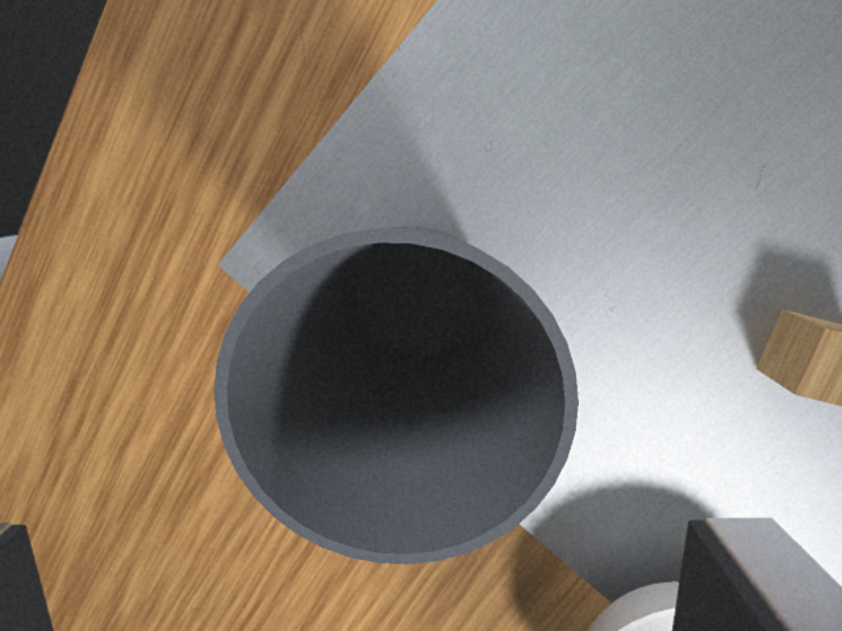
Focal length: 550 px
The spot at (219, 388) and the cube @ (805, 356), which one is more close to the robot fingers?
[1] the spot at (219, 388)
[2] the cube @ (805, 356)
[1]

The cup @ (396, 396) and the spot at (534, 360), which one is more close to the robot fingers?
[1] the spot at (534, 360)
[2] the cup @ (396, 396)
[1]

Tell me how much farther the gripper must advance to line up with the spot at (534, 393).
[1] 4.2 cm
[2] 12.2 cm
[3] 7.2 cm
[3]

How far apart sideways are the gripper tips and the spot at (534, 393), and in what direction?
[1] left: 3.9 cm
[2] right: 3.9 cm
[2]

